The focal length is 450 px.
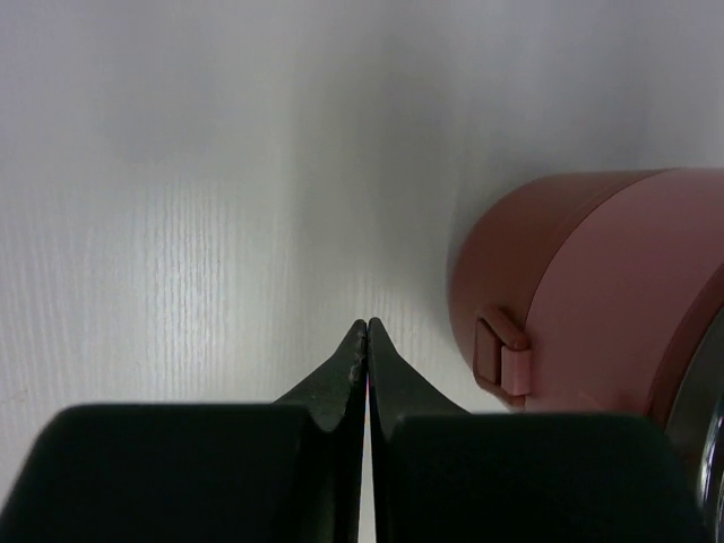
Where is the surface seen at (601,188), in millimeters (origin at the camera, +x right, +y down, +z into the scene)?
(95, -35, 179)

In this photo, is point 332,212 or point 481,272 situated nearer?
point 481,272

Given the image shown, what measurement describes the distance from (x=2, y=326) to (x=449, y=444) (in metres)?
0.273

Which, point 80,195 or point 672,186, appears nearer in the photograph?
point 672,186

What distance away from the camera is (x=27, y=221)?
0.217 metres

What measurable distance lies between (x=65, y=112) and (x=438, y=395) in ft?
0.747

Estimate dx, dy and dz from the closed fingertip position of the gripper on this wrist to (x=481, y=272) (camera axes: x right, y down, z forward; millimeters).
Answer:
(59, -19, 77)

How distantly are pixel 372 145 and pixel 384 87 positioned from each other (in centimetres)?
3.1

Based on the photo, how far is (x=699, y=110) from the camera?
281mm

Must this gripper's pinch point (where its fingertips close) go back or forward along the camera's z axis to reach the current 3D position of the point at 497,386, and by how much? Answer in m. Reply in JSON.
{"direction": "forward", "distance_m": 0.030}

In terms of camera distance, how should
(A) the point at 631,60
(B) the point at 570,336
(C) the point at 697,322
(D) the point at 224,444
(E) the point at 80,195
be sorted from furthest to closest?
(A) the point at 631,60 → (E) the point at 80,195 → (B) the point at 570,336 → (C) the point at 697,322 → (D) the point at 224,444

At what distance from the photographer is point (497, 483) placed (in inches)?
1.20

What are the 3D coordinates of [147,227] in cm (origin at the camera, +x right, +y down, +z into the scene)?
(-11.5, -2.4, 22.9)

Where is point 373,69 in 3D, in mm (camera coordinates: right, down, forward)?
(3, -109, 236)

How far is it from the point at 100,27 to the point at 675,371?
0.266 m

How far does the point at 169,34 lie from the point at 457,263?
0.635 ft

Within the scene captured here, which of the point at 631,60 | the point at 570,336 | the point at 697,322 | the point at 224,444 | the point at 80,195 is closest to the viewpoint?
the point at 224,444

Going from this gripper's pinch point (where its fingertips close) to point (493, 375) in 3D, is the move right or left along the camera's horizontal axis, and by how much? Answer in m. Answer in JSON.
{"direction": "right", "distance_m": 0.053}

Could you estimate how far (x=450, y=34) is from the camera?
9.45 inches

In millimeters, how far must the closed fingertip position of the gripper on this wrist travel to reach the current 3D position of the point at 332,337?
116

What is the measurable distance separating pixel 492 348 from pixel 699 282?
81 mm

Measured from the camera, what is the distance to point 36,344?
0.230m

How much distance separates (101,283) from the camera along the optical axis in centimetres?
23.0

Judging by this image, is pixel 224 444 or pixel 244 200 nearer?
pixel 224 444

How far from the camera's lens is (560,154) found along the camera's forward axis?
0.268m

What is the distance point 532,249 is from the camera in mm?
187

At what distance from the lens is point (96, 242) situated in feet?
0.740
